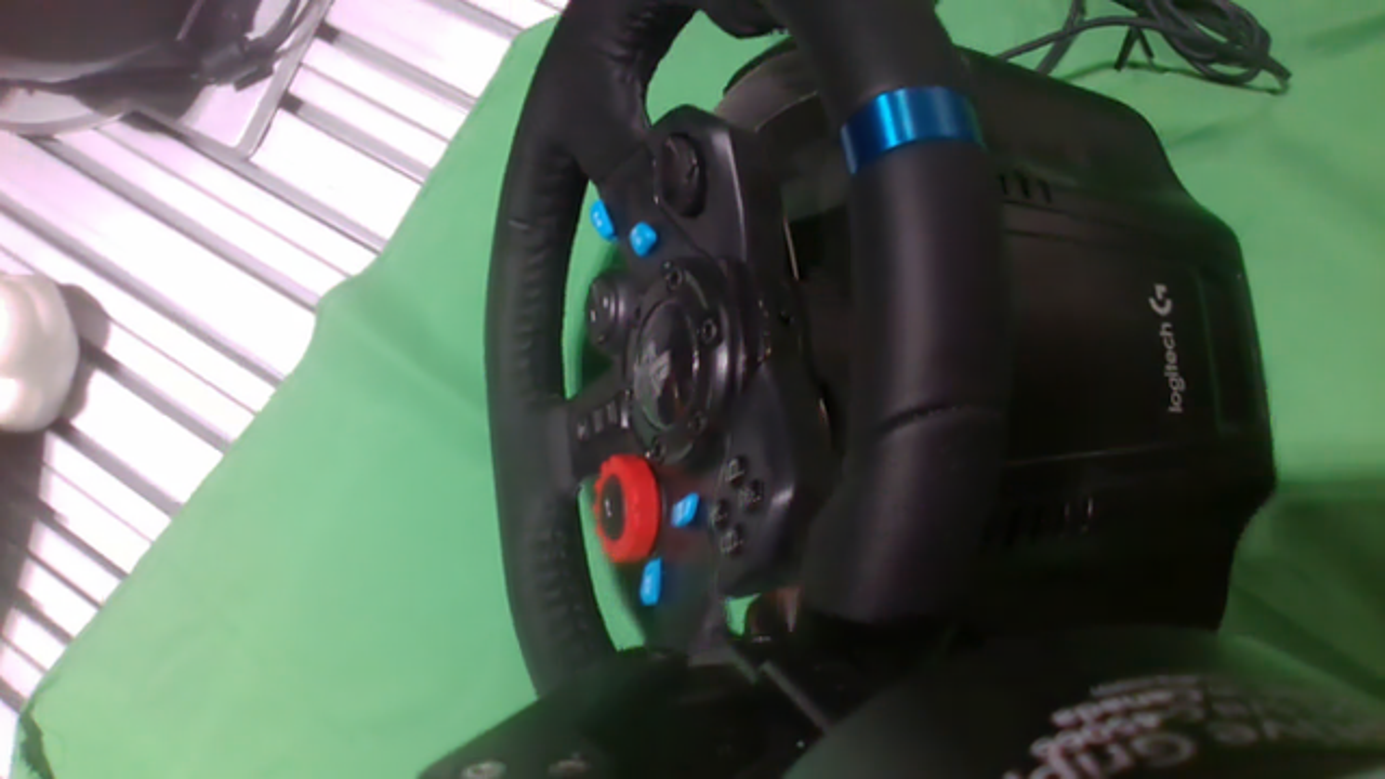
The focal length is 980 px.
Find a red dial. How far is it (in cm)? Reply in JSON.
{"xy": [628, 509], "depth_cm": 32.0}
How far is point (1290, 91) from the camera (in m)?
0.44
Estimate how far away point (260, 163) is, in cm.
55.0
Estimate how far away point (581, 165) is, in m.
0.35
